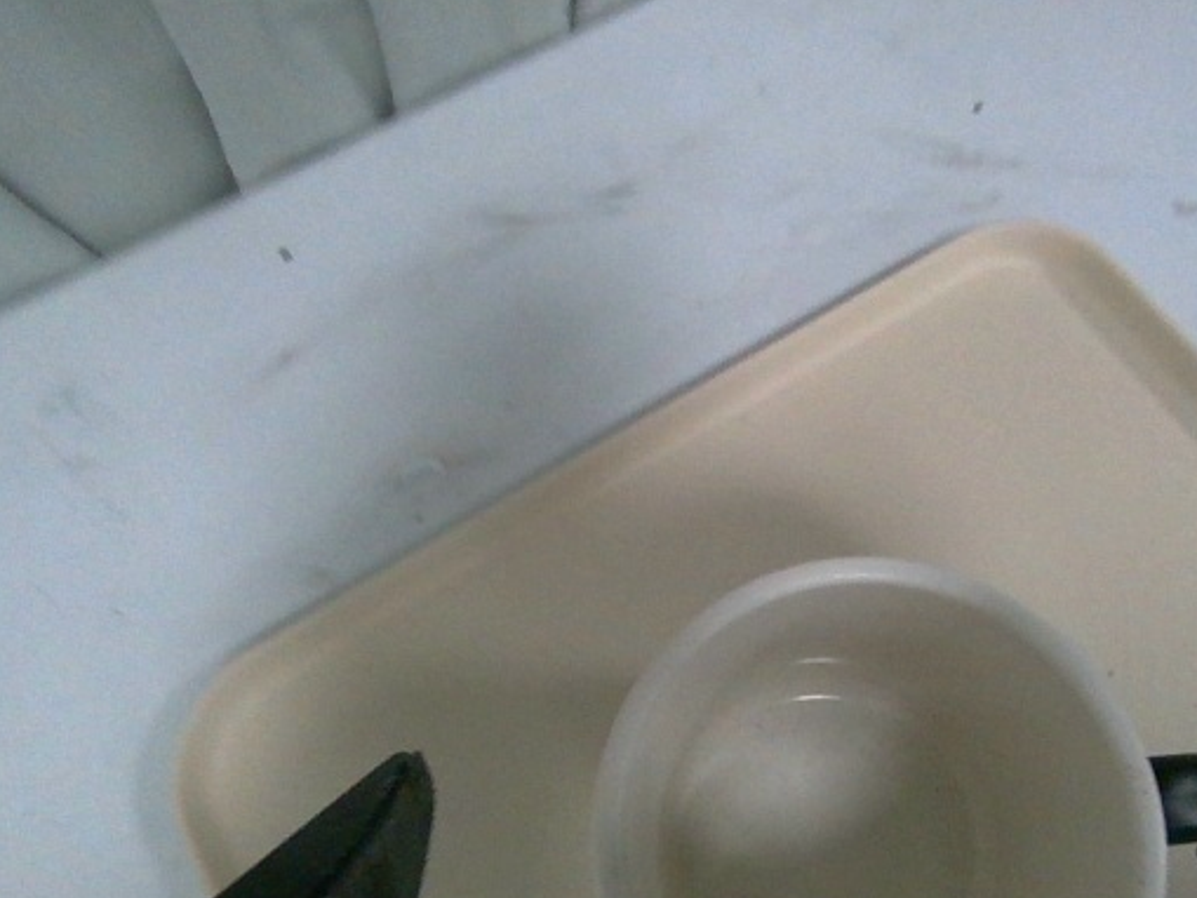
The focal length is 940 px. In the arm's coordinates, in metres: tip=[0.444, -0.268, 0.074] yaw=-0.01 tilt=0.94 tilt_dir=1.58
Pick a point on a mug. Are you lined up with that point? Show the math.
Mug: pixel (878, 833)
Going straight down, the gripper lands at: (749, 883)
Error right in the image ≈ 0.032 m
Error up in the image ≈ 0.012 m
Image right, in the arm's axes = (cos(yaw), sin(yaw)) = (cos(-0.01), sin(-0.01)) = (1.000, -0.010)
Image up, in the arm's axes = (-sin(yaw), cos(yaw)) = (0.010, 1.000)
Move = error right × image right + error up × image up = 0.032 × (1.000, -0.010) + 0.012 × (0.010, 1.000) = (0.032, 0.012) m
Goal = tip + move = (0.444, -0.268) + (0.032, 0.012) = (0.476, -0.256) m
Distance to move = √(0.032² + 0.012²) = 0.034 m
Lined up (within 0.02 m)? 0.034 ≥ 0.02, so no
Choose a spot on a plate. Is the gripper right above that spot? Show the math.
Plate: pixel (995, 433)
Going straight down, the gripper lands at: (749, 883)
Error right in the image ≈ 0.073 m
Error up in the image ≈ 0.126 m
Image right, in the arm's axes = (cos(yaw), sin(yaw)) = (cos(-0.01), sin(-0.01)) = (1.000, -0.010)
Image up, in the arm's axes = (-sin(yaw), cos(yaw)) = (0.010, 1.000)
Move = error right × image right + error up × image up = 0.073 × (1.000, -0.010) + 0.126 × (0.010, 1.000) = (0.074, 0.125) m
Goal = tip + move = (0.444, -0.268) + (0.074, 0.125) = (0.518, -0.143) m
Distance to move = √(0.074² + 0.125²) = 0.145 m
Lined up (within 0.02 m)? 0.145 ≥ 0.02, so no
